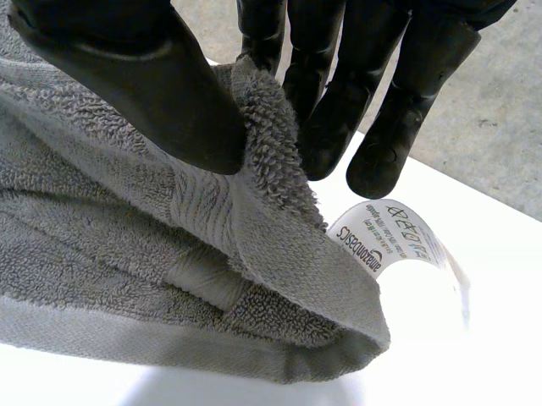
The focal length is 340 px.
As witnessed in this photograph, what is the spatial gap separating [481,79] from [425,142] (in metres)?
0.129

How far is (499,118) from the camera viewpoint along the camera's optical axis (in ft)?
1.793

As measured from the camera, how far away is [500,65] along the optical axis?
0.521 metres

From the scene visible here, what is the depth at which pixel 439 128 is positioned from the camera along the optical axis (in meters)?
0.589

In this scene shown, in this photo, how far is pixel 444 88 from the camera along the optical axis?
56.5 cm

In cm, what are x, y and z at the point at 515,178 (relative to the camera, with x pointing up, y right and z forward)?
(3.8, 42.4, 56.6)

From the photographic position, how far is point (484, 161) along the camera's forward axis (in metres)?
0.577

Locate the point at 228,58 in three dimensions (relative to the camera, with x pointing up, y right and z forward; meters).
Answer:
(0.304, -0.085, 0.714)

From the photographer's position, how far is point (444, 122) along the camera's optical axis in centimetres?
58.3

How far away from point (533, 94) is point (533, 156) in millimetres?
101

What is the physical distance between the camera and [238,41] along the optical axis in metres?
0.689

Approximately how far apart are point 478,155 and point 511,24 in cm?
20.3

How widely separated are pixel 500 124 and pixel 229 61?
0.526 meters

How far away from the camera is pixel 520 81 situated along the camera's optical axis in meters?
0.518
